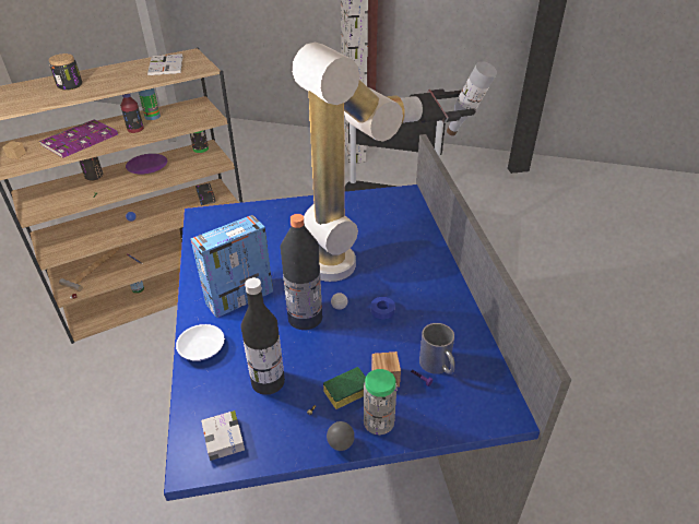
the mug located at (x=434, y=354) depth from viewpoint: 1.29 m
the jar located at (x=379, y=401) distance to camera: 1.13 m
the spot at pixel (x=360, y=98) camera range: 1.34 m
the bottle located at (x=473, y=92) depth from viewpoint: 1.54 m
